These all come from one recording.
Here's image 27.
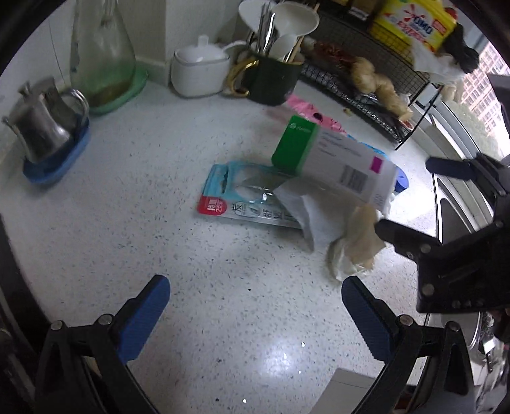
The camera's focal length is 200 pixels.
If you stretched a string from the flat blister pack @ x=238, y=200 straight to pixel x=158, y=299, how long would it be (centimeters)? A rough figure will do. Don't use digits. Thirteen centimetres
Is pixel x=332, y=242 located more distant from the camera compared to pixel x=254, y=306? Yep
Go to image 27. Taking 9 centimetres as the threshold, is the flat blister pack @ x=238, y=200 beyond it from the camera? Yep
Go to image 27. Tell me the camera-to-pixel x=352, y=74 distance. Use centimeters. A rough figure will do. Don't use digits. Twenty-seven centimetres
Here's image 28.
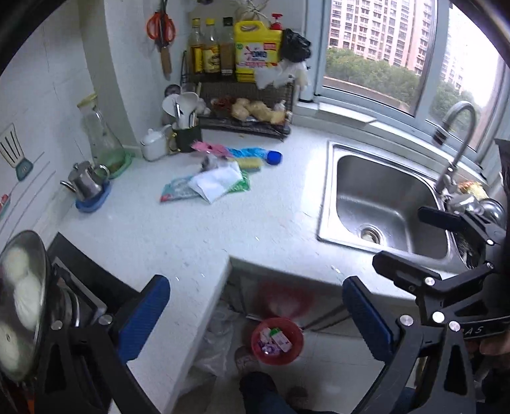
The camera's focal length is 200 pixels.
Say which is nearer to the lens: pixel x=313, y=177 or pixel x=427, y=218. Pixel x=427, y=218
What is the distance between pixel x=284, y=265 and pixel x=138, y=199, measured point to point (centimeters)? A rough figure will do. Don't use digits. Thirty-nine centimetres
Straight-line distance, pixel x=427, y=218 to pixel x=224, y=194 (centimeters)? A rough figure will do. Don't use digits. Forty centimetres
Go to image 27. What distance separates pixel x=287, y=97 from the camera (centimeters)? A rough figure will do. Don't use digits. Twenty-four centimetres
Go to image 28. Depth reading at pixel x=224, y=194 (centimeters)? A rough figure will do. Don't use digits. Forty-six centimetres
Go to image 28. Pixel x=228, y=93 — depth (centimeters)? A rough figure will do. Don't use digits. Sixty-three centimetres
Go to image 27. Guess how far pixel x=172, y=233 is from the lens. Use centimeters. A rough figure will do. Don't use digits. Eighteen centimetres
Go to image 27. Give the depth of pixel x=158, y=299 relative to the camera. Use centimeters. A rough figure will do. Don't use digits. Nine centimetres
